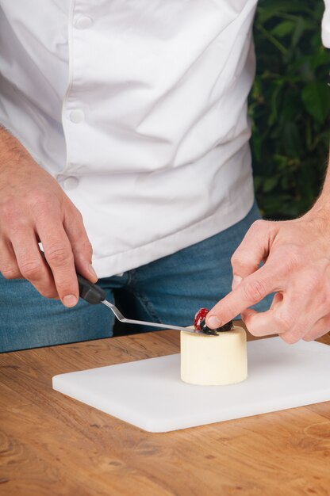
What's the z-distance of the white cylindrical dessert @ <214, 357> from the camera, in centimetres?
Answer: Roughly 139.1 cm.
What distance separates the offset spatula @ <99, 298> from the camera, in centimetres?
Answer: It's 144.6 cm away.
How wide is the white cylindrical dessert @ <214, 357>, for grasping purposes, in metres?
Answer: That'd be about 0.069 m.
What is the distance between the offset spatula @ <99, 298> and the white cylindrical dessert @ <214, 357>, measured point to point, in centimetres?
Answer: Approximately 14.8 cm.
